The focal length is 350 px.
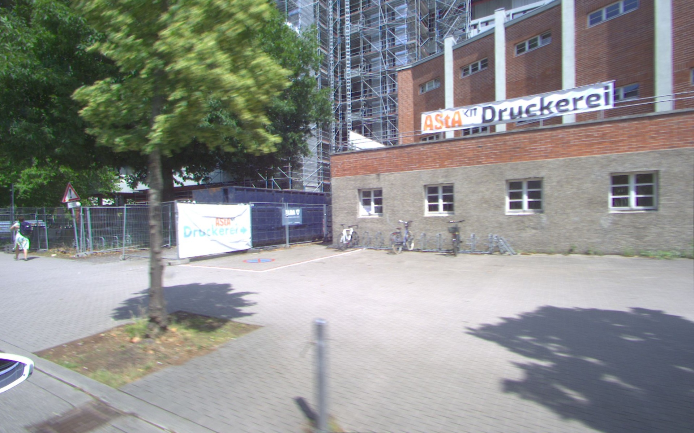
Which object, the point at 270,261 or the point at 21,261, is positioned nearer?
the point at 270,261

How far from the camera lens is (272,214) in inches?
645

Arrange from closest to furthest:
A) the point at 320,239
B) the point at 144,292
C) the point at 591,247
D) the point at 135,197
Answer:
the point at 144,292
the point at 591,247
the point at 320,239
the point at 135,197

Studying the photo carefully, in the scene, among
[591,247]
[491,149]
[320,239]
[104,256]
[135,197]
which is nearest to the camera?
[591,247]

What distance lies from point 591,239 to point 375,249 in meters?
7.25

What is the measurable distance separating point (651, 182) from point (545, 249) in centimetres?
512

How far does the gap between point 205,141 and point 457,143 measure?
1052 centimetres

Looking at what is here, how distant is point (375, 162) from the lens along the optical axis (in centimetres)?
1486

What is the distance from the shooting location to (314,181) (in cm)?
3521

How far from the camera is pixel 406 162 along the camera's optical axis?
14166 millimetres

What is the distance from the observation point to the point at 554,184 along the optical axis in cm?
1165

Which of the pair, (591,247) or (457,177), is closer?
(591,247)

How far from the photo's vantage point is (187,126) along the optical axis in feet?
14.9

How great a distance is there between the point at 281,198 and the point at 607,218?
12.8m

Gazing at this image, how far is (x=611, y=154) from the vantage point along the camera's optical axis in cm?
1091

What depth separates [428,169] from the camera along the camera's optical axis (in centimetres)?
1377

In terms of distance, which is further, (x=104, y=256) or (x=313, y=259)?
(x=104, y=256)

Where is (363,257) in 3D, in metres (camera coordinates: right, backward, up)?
(0.56, -12.03, -1.14)

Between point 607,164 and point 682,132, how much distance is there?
1.86 meters

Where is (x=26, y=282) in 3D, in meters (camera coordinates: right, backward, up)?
(-7.79, -8.61, -1.38)

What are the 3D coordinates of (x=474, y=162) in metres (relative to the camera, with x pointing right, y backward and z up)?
(4.62, -12.93, 2.14)

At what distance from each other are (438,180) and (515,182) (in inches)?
105

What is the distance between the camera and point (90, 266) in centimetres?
1127
